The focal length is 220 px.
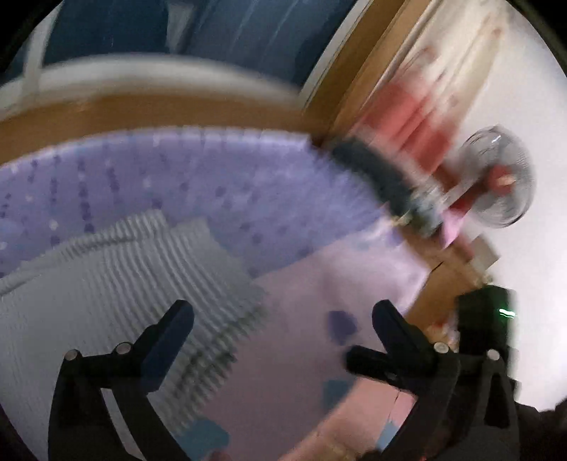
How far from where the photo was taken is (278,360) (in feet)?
0.568

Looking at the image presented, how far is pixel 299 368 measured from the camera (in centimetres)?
17.2

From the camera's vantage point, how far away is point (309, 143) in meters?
0.580

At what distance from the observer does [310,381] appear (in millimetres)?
164

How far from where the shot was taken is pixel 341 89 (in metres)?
0.490

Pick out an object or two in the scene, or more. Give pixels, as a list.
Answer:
- standing fan (496,181)
- grey ribbed knit garment (117,284)

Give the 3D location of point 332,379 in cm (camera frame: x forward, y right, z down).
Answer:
(17.0, 4.7, 13.3)

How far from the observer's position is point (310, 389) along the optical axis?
0.159m

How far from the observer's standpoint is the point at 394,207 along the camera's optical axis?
49.1 cm

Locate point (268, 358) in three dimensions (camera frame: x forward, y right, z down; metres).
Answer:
(0.172, -0.013, 0.106)

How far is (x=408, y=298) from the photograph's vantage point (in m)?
0.297
